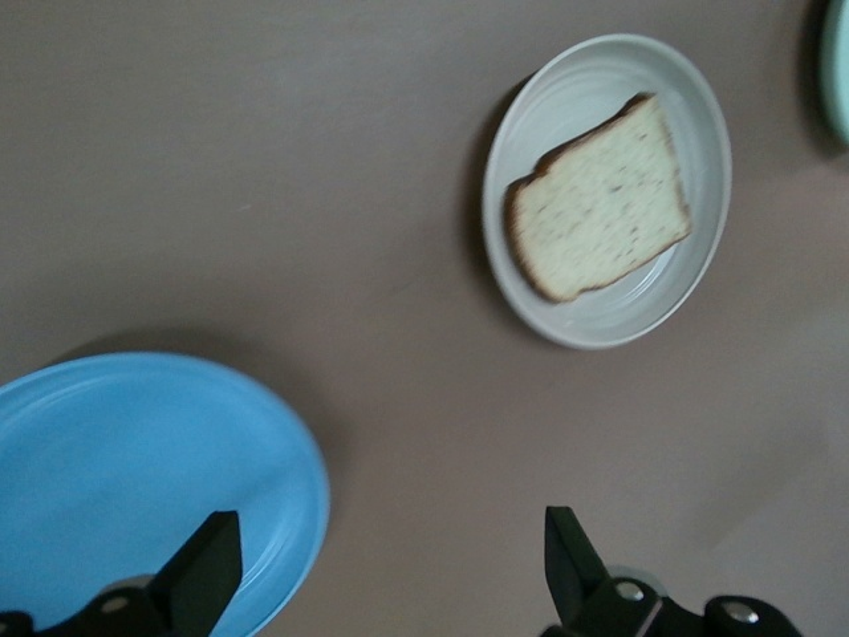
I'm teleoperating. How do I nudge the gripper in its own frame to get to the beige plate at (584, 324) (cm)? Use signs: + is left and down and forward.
(-12.1, -4.4, 20.6)
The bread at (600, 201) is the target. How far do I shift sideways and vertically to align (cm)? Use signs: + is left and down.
(-12.5, -12.8)
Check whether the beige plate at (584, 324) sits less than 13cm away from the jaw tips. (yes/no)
no
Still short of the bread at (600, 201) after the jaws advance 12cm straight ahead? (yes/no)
yes
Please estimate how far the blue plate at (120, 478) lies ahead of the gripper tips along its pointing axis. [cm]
11.6
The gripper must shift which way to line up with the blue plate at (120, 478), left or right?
left
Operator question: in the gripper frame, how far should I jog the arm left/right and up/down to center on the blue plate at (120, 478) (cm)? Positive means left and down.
(16.1, 3.4)
